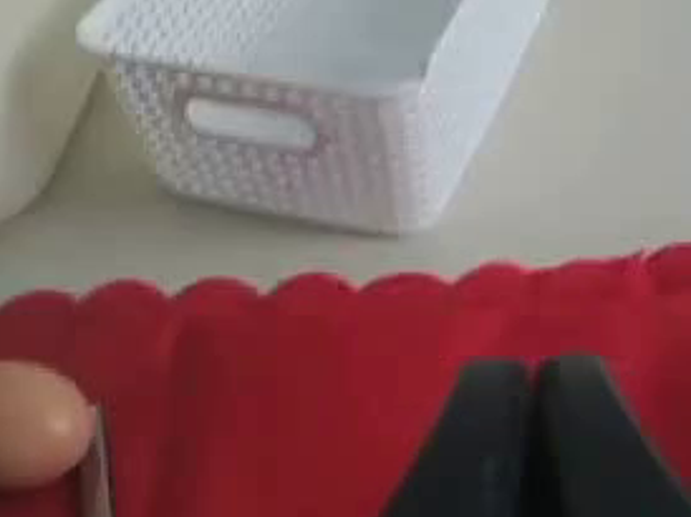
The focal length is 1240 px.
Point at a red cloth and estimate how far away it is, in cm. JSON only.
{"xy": [271, 417], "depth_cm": 44.2}
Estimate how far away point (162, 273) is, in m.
0.506
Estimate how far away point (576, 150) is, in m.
0.544
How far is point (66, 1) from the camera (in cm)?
55.5
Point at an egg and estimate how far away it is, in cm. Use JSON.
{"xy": [6, 424], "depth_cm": 41.1}
